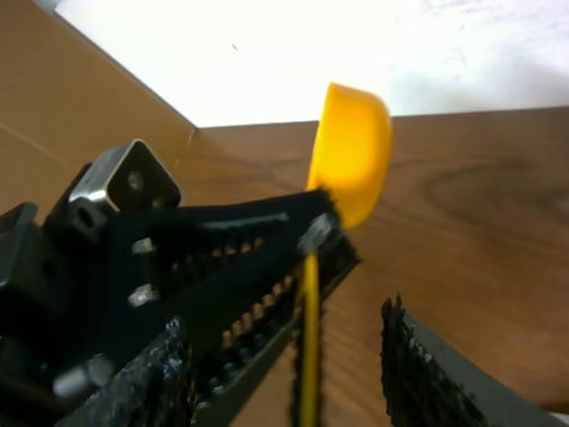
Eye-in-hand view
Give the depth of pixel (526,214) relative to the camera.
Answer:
13.7 inches.
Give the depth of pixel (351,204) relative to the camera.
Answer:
5.6 inches.
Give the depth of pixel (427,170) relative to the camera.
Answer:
17.2 inches.
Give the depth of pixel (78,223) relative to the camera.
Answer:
4.9 inches.
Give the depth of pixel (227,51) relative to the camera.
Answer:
21.9 inches.
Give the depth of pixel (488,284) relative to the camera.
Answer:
13.3 inches.
